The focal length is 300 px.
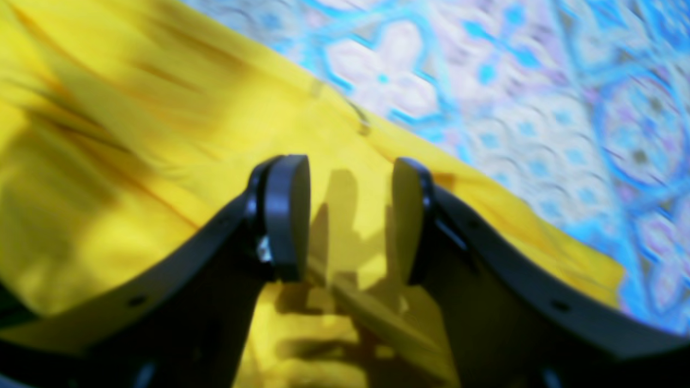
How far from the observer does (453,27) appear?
8.23 inches

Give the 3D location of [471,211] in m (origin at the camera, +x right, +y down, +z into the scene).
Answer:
(0.036, 0.005, 0.085)

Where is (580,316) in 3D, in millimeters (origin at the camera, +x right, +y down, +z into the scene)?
(41, 21, 51)

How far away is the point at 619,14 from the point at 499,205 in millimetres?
176

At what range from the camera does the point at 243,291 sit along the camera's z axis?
3.39 inches

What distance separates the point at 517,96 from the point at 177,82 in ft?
0.755

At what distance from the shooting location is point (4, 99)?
0.613ft

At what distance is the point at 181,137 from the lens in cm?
19.2

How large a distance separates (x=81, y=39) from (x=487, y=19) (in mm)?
273

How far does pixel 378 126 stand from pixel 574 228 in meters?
0.155

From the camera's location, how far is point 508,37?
0.211 m

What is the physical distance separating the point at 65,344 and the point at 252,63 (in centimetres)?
18.3

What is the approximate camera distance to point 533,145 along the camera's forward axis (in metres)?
0.208

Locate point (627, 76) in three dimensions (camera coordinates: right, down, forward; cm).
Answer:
(20.9, -8.7, 21.6)

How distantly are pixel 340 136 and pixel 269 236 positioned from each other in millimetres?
122

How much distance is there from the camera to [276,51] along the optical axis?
200mm

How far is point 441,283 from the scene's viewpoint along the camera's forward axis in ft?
0.289

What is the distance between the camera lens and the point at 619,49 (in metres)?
0.217
